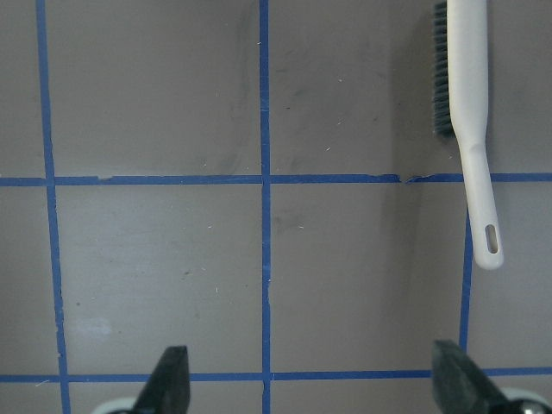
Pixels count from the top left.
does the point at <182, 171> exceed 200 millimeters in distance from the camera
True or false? True
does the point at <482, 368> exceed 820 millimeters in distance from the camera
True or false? False
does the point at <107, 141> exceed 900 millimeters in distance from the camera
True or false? False
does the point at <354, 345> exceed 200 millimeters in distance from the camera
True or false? True
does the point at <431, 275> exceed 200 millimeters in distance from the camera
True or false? True
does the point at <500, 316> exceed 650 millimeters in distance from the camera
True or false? False
